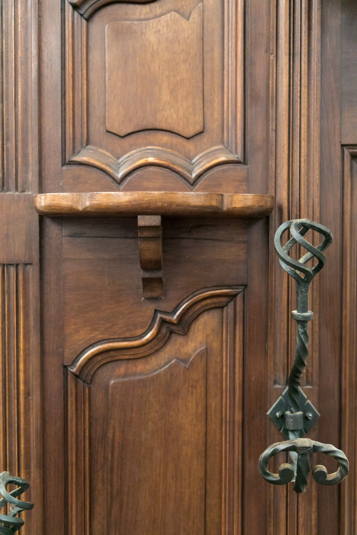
range to the diamond-shaped iron mounting plate (cm): 60.9
the twisted iron shaft camera distance (cm): 54.9
range the diamond-shaped iron mounting plate @ (285, 407) to the twisted iron shaft @ (298, 365) (cm): 8.5
camera depth of the spot at pixel (265, 132) (cm): 60.2
